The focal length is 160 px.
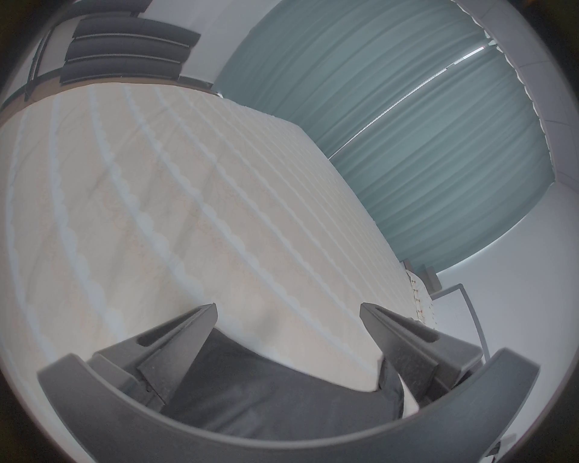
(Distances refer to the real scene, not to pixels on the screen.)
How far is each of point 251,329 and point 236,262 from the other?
0.08 meters

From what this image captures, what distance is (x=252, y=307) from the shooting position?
0.17 meters

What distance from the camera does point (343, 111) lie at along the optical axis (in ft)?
3.58

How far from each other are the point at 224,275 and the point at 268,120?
0.71 m

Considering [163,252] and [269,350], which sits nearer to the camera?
[163,252]

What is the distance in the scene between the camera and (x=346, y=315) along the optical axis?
283 millimetres

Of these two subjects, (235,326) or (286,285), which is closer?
(235,326)

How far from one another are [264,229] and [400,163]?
1.43m

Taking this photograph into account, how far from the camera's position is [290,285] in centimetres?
22.9

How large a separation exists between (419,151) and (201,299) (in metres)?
1.63

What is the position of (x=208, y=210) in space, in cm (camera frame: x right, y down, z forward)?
(-10.7, -2.8, 19.2)

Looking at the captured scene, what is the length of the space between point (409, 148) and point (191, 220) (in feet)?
5.15

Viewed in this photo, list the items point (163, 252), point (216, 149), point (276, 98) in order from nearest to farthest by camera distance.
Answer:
point (163, 252) → point (216, 149) → point (276, 98)

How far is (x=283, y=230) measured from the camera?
0.921ft

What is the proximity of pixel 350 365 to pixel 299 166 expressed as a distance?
1.857 ft

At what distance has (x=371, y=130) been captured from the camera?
107.7 cm

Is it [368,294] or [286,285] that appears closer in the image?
[286,285]

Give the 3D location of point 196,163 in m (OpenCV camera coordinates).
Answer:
(-0.146, -0.108, 0.212)

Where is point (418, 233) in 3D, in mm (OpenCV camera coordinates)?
(1289, 13, 1286)

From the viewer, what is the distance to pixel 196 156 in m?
0.22

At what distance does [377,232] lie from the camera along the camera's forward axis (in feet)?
3.19

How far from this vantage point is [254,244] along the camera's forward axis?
0.22 m

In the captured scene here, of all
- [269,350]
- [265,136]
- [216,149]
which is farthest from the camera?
[265,136]
